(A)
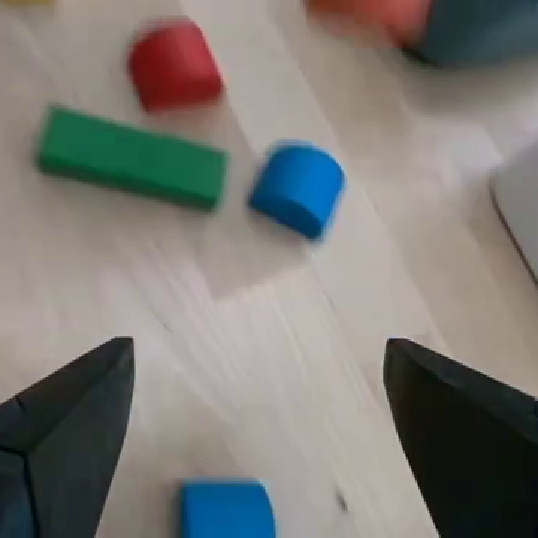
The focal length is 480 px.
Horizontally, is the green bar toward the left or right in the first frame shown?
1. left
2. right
1.
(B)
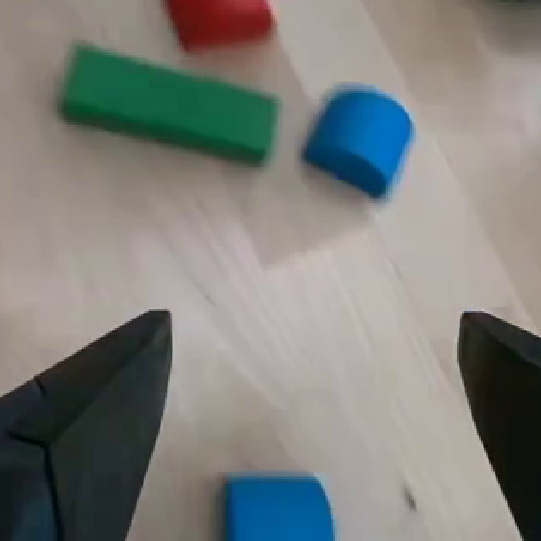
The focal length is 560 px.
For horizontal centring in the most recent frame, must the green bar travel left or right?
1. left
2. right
2.
